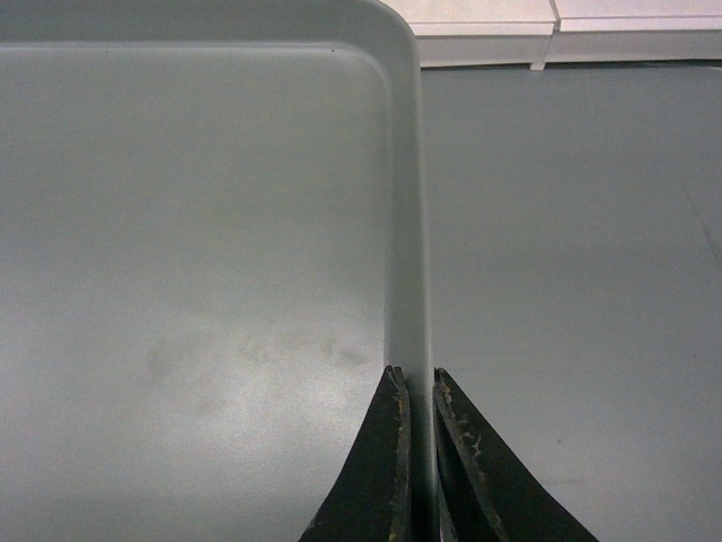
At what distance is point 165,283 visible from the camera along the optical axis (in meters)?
0.12

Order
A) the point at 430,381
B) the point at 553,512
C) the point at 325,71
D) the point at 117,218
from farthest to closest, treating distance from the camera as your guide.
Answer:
the point at 325,71 → the point at 117,218 → the point at 430,381 → the point at 553,512

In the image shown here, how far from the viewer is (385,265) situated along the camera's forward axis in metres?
0.12

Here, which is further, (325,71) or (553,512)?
(325,71)

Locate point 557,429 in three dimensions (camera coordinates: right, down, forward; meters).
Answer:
(0.375, 0.297, 0.893)

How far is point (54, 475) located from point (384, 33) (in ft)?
0.49

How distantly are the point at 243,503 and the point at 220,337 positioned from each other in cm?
3.8

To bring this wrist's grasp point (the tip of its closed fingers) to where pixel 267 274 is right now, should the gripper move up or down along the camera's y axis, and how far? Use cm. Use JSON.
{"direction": "up", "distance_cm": 2.4}

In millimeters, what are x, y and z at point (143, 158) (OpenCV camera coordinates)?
(-67, -36, 136)

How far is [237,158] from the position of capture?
136 millimetres

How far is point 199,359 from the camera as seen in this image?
108 millimetres

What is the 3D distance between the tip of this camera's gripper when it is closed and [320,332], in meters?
0.03

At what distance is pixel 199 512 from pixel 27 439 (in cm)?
4.2

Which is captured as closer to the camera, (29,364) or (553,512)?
(553,512)

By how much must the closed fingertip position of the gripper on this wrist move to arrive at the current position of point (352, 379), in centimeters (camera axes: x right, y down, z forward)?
(-1.2, 0.0, 0.3)

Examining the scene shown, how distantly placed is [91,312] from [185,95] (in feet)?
0.25

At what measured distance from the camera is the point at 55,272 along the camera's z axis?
0.12m

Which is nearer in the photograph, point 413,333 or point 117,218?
point 413,333

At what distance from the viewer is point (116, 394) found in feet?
0.34

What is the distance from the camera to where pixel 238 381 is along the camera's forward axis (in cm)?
10.6

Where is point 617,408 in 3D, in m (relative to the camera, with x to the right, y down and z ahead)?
(0.503, 0.260, 0.908)

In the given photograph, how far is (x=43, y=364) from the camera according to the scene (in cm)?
10.8

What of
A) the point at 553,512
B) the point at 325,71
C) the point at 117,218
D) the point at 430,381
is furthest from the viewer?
the point at 325,71

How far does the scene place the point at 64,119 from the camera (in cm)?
14.3

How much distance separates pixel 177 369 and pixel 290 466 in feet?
0.12

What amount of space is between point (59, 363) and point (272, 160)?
7.7cm

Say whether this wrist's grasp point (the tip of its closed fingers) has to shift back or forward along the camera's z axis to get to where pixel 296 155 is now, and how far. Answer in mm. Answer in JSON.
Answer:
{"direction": "forward", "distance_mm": 36}
